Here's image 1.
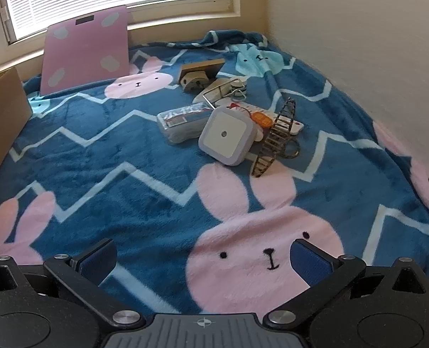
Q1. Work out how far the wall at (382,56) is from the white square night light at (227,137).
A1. 11 inches

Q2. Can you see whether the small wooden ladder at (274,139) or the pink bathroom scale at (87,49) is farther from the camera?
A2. the pink bathroom scale

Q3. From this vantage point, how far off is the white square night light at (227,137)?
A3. 13 inches

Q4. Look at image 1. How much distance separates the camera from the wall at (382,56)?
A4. 12 inches

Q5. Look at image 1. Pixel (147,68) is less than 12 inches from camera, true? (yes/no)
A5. no

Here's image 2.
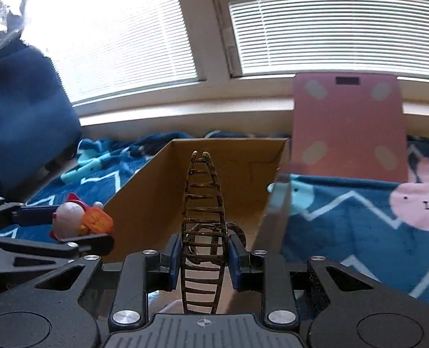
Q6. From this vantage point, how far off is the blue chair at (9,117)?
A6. 23 inches

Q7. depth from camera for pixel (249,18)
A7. 23 inches

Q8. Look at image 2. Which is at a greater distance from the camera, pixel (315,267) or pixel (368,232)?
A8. pixel (368,232)

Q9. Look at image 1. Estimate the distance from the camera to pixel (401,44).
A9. 10 inches

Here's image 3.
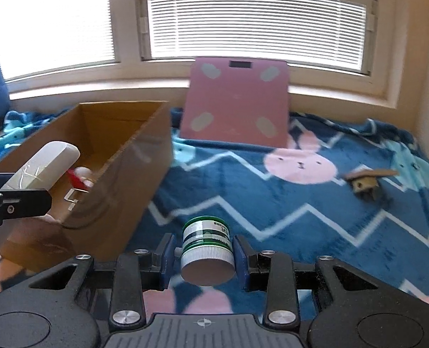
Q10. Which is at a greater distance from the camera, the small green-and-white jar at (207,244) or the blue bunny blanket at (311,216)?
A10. the blue bunny blanket

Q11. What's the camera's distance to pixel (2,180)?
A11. 6 inches

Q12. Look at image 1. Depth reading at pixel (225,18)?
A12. 26 inches

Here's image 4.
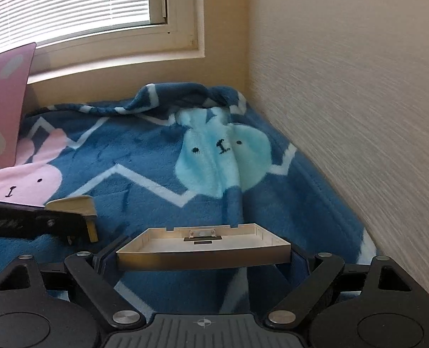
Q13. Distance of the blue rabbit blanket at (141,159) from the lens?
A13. 13 inches

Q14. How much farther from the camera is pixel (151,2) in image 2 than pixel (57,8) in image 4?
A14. 10 inches

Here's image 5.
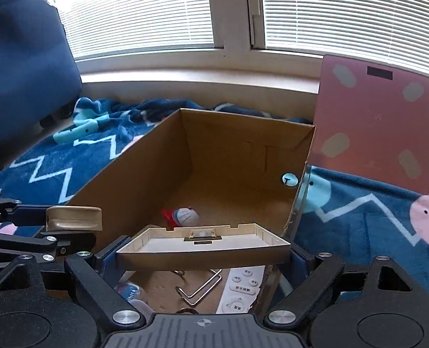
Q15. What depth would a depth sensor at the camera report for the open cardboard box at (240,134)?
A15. 15 inches

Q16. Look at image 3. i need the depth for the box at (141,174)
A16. 15 inches

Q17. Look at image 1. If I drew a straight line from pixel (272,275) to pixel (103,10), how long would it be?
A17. 31 inches

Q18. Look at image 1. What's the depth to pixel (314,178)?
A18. 12 inches

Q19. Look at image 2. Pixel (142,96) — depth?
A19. 33 inches

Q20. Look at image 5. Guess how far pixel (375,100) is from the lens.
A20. 17 inches

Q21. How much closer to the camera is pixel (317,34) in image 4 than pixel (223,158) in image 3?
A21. 13 inches

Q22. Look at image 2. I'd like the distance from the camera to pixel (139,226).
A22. 16 inches

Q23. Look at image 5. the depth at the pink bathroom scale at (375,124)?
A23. 17 inches

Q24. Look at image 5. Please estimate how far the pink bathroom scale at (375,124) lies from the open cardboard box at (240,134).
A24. 11 inches

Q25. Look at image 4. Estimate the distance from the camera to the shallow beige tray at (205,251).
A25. 4 inches

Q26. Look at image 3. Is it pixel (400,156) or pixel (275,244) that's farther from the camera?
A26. pixel (400,156)

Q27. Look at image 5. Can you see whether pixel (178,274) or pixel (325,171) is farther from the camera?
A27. pixel (325,171)

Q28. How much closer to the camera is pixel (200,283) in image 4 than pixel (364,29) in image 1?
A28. 5 inches

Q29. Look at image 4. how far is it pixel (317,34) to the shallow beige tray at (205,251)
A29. 9 inches

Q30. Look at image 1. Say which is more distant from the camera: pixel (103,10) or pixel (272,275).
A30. pixel (103,10)

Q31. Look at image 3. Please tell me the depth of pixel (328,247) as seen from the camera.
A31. 14 inches

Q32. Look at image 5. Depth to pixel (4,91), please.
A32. 20 inches

